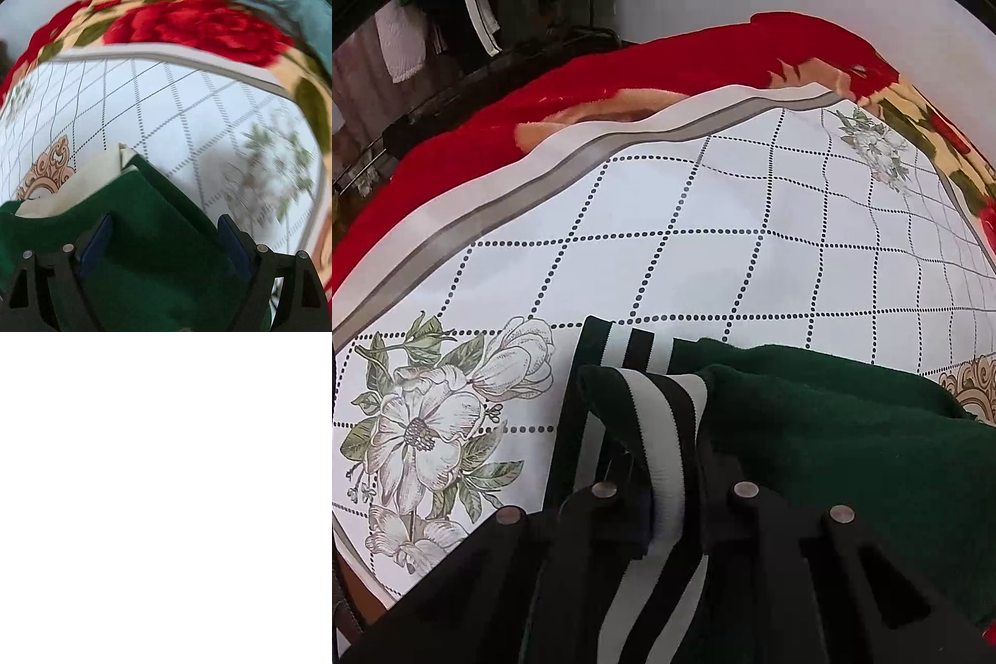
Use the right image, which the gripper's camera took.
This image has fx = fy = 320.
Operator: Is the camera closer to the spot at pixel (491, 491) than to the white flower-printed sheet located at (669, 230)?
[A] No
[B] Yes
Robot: [B] Yes
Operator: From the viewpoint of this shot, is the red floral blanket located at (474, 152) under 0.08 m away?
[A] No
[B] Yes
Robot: [A] No
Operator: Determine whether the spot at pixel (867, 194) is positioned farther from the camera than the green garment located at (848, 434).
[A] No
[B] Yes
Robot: [B] Yes
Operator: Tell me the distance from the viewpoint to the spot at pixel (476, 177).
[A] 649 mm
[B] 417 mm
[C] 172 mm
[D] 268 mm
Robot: [C] 172 mm
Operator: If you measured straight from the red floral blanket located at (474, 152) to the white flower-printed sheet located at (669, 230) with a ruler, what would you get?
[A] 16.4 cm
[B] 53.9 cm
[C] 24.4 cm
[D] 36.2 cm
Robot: [A] 16.4 cm
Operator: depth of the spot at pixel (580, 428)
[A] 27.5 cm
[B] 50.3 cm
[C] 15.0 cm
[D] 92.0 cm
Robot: [C] 15.0 cm
